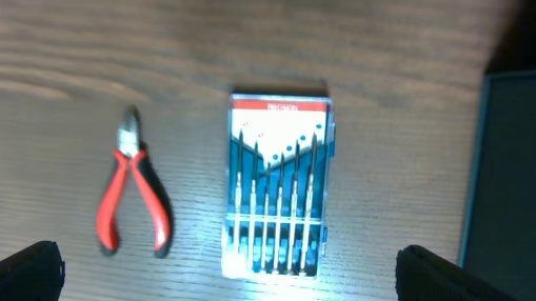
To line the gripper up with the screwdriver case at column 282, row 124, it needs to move 3.7 centimetres to the right.
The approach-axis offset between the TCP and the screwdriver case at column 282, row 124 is 14.7 centimetres.
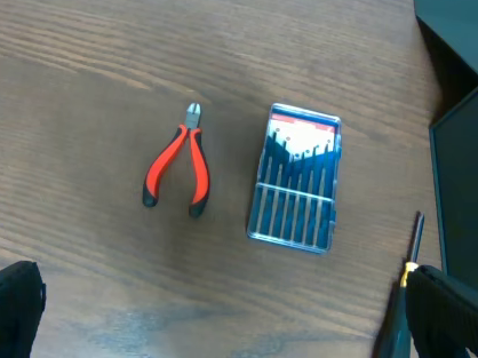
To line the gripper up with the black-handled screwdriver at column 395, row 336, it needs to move 13.3 centimetres to the right.
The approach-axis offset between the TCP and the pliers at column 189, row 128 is 25.2 centimetres.
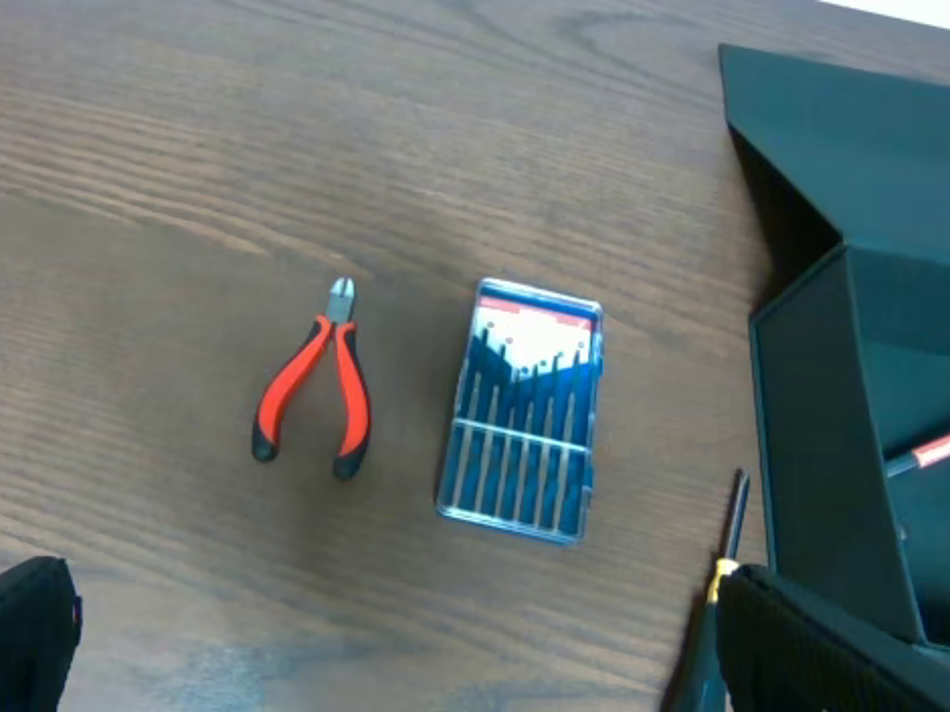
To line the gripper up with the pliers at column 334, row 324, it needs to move 3.4 centimetres to the left.
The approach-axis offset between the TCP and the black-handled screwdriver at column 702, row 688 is 12.6 centimetres.
